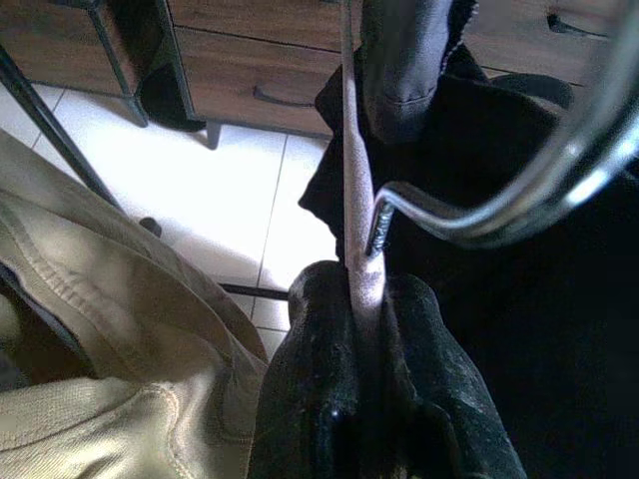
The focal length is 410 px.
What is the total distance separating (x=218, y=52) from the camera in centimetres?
63.8

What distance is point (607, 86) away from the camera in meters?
0.073

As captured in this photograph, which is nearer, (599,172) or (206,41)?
(599,172)

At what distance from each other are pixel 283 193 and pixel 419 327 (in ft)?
2.767

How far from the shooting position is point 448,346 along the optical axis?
66mm

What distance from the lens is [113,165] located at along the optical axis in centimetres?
86.8

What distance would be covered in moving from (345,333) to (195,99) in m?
0.768

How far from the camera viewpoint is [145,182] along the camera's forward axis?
33.93 inches

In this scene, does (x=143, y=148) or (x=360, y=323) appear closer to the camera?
(x=360, y=323)

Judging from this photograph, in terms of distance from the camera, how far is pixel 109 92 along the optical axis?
771mm

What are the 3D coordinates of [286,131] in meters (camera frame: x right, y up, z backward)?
(-0.076, 0.215, -0.811)

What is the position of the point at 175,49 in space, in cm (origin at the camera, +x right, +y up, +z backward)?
(-23.3, 29.6, -62.9)

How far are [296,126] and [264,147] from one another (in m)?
0.160

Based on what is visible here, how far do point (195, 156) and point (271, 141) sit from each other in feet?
0.573

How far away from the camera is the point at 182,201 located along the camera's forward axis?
2.804 ft

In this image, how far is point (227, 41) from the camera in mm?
619

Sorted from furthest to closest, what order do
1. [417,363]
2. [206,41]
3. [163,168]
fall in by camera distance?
1. [163,168]
2. [206,41]
3. [417,363]

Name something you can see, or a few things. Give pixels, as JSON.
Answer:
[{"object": "beige garment", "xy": [111, 330]}, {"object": "hanger", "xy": [351, 179]}]
